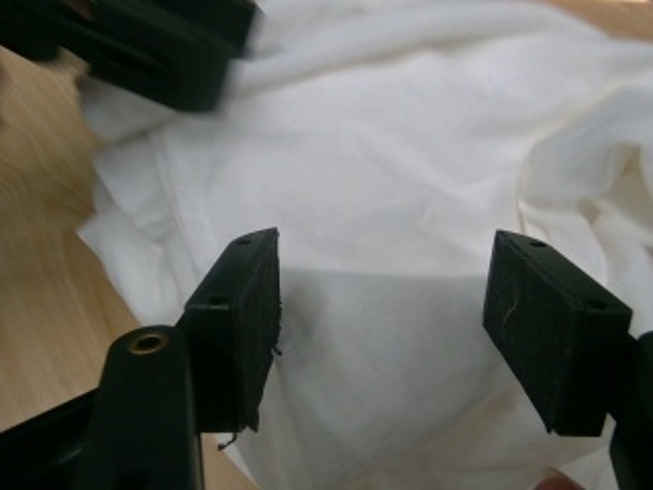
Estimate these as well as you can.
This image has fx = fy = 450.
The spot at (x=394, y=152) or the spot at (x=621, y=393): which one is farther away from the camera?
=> spot at (x=394, y=152)
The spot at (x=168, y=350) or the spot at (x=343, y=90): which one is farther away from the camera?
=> spot at (x=343, y=90)
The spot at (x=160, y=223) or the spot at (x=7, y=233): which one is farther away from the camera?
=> spot at (x=7, y=233)
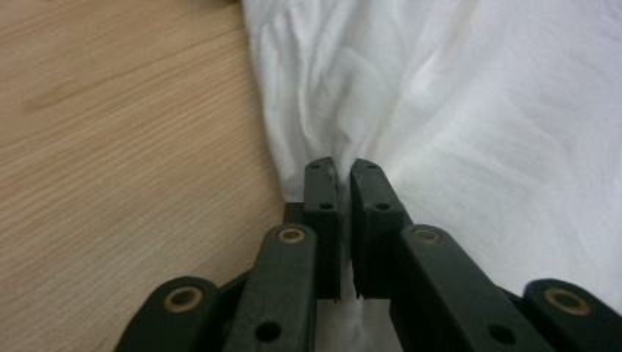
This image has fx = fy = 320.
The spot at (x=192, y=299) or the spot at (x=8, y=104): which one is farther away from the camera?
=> spot at (x=8, y=104)
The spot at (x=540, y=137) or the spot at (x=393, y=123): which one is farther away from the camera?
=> spot at (x=540, y=137)
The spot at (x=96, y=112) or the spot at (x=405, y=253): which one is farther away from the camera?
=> spot at (x=96, y=112)
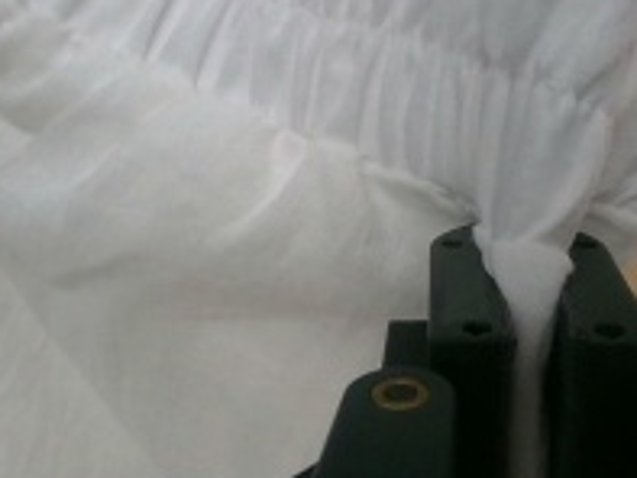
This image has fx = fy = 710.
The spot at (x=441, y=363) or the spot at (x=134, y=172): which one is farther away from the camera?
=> spot at (x=134, y=172)
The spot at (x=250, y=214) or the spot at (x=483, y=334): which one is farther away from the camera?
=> spot at (x=250, y=214)
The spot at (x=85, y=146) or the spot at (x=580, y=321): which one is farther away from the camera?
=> spot at (x=85, y=146)
